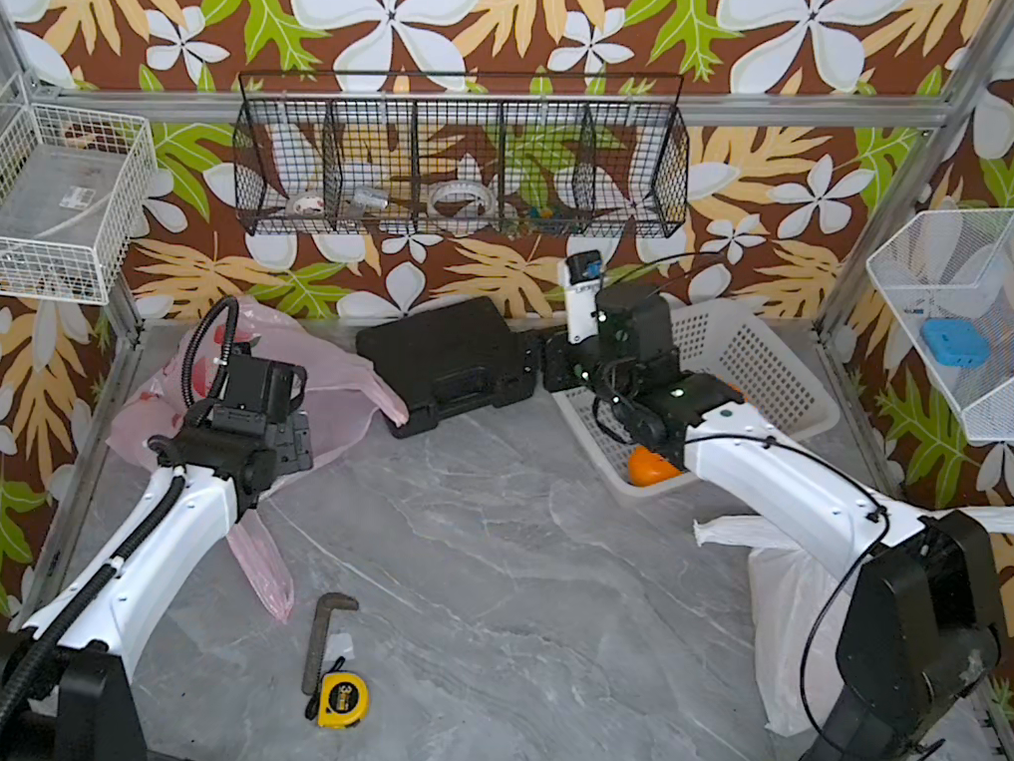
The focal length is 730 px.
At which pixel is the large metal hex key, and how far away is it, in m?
(326, 603), 0.914 m
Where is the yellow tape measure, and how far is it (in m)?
(344, 702), 0.823 m
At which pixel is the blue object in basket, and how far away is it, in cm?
(954, 342), 84.2 cm
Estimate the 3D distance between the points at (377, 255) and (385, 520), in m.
0.427
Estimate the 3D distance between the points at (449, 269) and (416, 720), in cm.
67.1
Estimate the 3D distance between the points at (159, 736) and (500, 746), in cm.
38.6
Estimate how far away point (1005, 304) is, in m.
0.873
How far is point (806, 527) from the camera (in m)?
0.534
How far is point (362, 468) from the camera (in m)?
1.044
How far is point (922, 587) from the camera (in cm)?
46.5
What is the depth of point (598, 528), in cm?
99.5
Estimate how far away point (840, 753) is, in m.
0.590
